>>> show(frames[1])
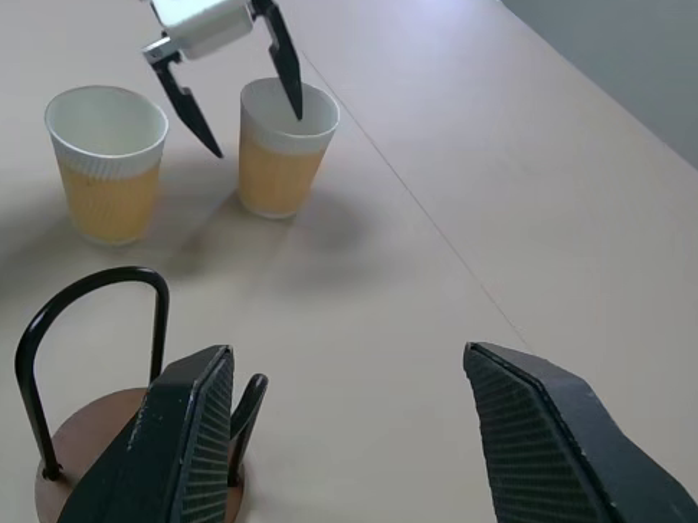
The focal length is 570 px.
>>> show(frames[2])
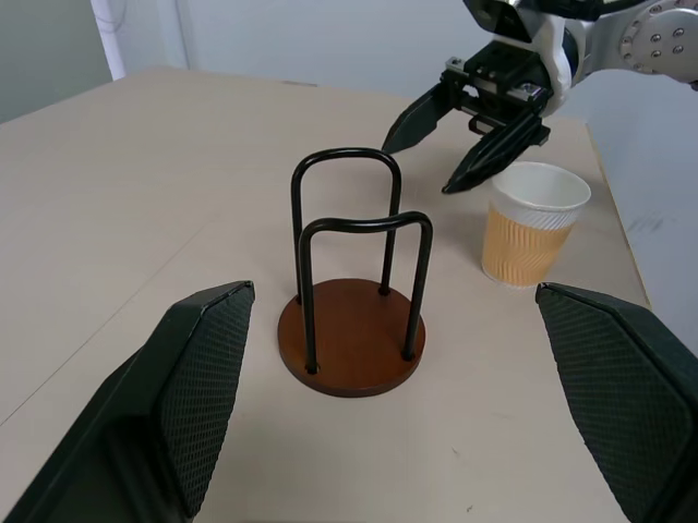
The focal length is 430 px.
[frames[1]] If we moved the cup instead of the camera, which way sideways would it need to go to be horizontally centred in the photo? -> right
